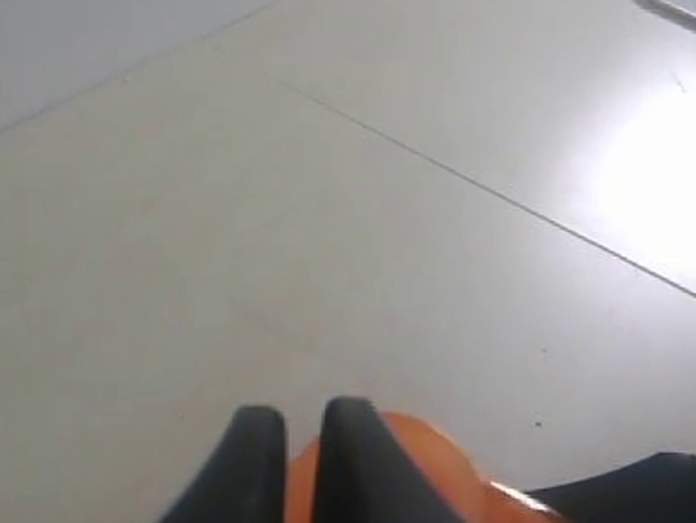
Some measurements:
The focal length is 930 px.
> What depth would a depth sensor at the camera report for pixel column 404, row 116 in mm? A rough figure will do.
644 mm
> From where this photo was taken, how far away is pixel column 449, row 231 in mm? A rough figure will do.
563 mm
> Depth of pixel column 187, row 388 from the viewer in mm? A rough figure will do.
458 mm
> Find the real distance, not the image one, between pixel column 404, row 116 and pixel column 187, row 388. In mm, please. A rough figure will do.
274 mm
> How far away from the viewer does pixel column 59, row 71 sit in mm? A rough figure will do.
586 mm
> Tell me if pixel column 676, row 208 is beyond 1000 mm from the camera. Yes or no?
no
